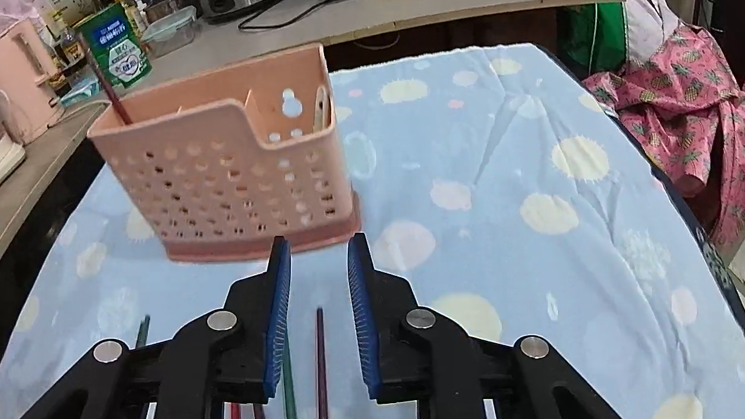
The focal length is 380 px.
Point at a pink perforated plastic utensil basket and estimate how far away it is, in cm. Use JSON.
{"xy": [222, 162], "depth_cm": 25.3}
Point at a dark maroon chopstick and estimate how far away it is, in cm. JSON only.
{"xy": [323, 416], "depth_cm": 19.1}
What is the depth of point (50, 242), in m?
0.590
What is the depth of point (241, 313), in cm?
8.2
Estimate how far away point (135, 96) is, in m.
0.292
